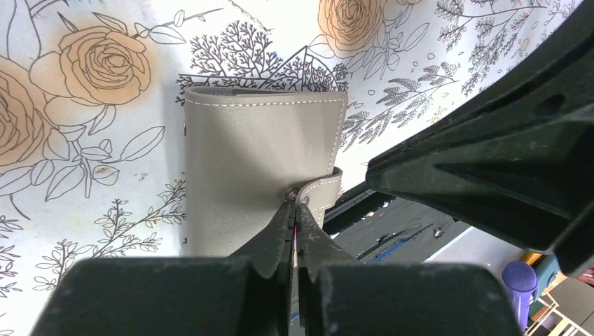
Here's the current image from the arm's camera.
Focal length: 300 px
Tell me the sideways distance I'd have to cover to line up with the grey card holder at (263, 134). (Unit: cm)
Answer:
Just about 1.3 centimeters to the left.
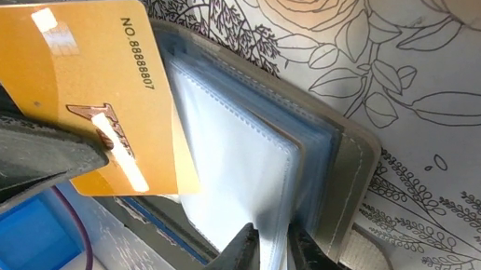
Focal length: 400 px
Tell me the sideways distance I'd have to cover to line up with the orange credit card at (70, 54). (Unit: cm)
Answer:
Just about 6.1 centimeters to the left.
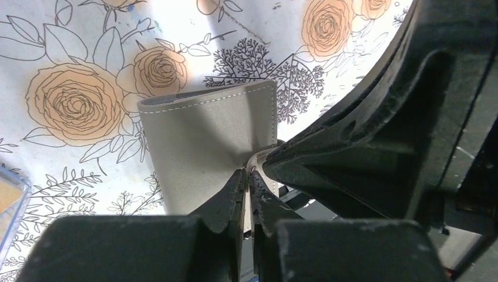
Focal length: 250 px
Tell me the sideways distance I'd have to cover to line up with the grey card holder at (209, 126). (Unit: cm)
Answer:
Just about 1.9 centimeters to the left.
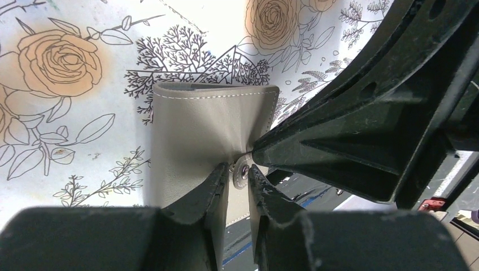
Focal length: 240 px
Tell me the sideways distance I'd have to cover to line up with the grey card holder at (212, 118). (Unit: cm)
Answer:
Just about 1.3 centimeters to the left.
